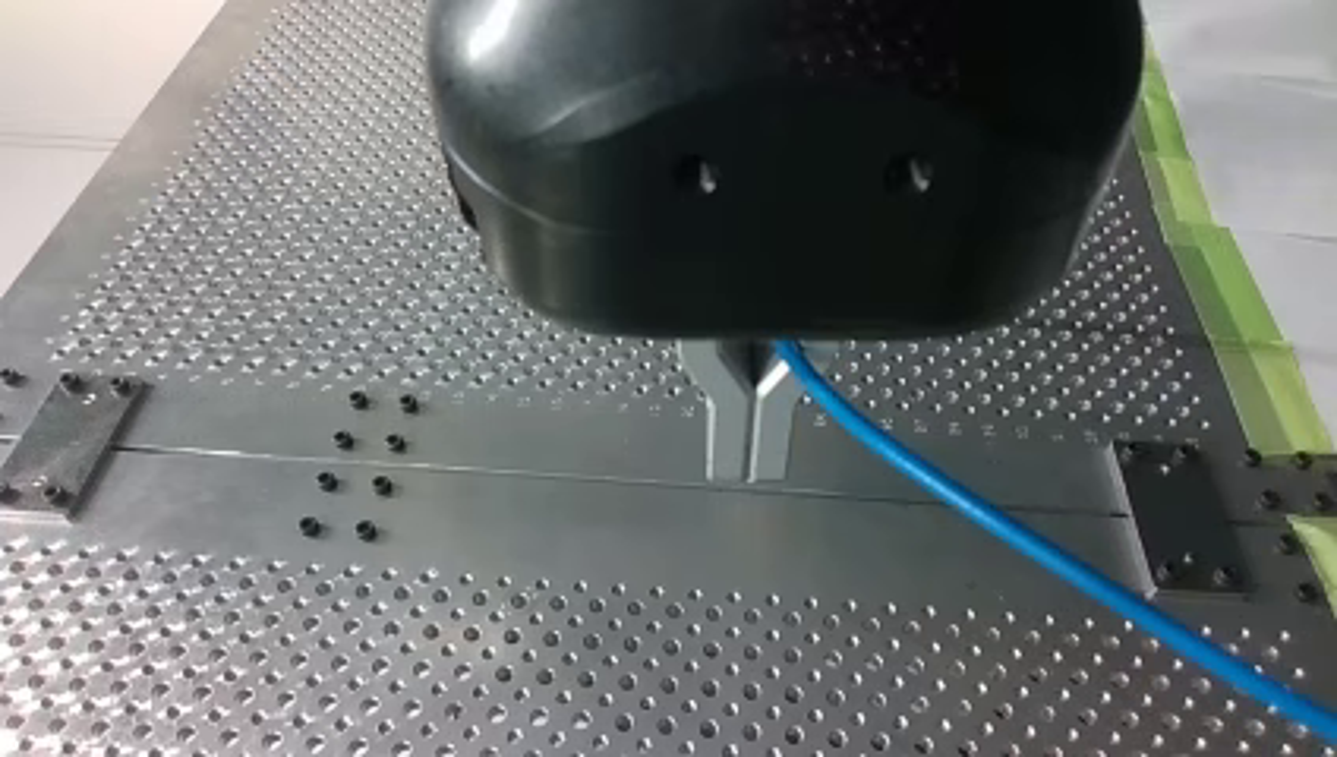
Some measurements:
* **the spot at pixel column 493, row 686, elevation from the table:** 0 centimeters
